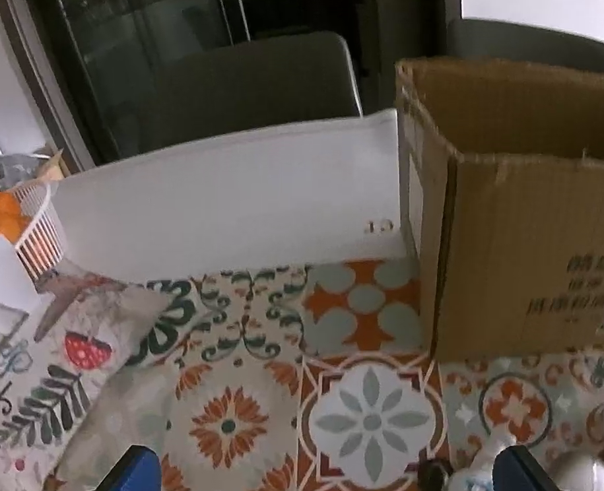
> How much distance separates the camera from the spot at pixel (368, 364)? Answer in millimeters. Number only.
258
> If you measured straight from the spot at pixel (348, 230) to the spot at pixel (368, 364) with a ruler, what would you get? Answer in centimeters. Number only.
14.4
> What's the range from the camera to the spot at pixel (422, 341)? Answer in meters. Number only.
0.265
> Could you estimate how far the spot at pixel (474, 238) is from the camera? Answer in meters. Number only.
0.173
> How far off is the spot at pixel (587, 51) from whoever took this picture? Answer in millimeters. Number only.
584
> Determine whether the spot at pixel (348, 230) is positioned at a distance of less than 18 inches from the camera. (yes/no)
Yes
